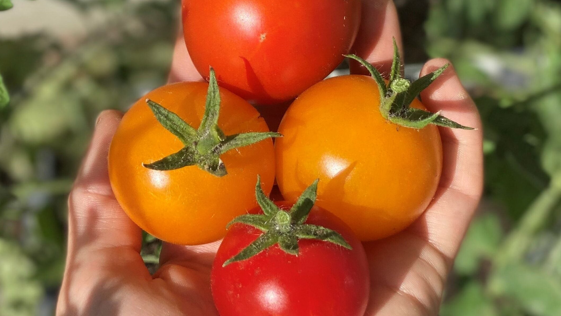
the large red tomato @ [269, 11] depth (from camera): 306 mm.
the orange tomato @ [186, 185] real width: 49 mm.
